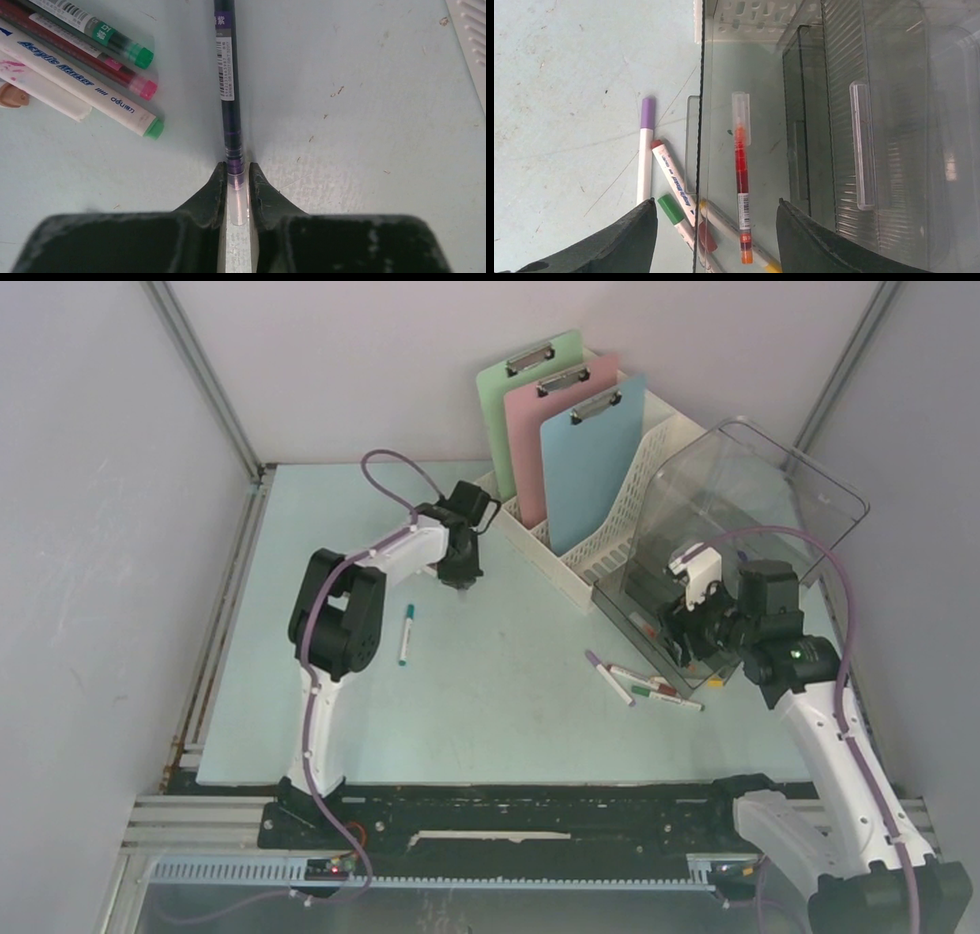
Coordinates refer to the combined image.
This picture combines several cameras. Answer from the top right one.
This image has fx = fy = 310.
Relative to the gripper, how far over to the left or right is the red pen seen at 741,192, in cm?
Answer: Close to 2.0 centimeters to the right.
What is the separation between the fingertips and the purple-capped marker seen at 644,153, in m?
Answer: 0.175 meters in a straight line.
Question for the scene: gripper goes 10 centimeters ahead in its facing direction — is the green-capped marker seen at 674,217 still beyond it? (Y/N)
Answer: N.
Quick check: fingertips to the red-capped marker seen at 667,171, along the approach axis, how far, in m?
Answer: I'd say 0.110 meters.
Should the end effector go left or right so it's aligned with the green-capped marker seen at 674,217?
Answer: The green-capped marker seen at 674,217? left.
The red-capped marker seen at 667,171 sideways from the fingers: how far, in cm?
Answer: It's 4.9 centimeters to the left.
